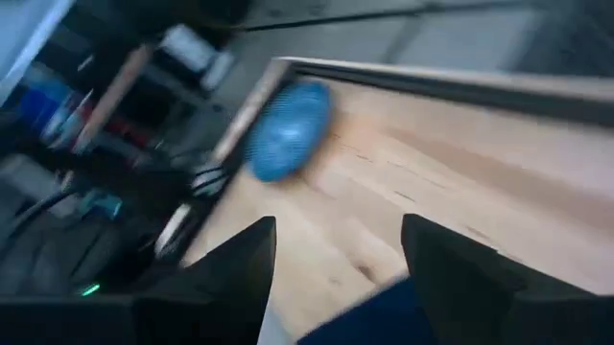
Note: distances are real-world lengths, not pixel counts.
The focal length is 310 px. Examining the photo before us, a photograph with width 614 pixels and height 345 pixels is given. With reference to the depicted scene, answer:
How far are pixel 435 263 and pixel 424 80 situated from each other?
0.39 meters

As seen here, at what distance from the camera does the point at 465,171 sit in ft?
1.08

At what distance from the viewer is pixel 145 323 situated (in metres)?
0.04

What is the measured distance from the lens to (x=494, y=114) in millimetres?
338

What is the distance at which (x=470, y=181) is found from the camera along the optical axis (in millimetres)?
321

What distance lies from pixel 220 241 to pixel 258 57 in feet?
9.90

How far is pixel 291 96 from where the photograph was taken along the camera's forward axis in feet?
2.18

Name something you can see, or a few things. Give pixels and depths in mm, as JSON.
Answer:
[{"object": "dish", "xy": [288, 129], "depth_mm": 624}]

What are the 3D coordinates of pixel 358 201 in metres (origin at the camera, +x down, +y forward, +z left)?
(0.037, 0.415, -0.067)

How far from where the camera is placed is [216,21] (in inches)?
150.03

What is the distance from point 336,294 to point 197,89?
382.3 centimetres

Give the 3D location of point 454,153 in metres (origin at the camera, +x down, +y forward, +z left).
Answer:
(-0.023, 0.349, -0.165)

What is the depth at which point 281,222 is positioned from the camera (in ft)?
1.67

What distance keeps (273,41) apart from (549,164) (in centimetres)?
327.1

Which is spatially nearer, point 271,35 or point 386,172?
point 386,172

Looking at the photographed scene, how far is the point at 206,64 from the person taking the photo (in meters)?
3.75

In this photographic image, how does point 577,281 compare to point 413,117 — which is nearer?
point 577,281
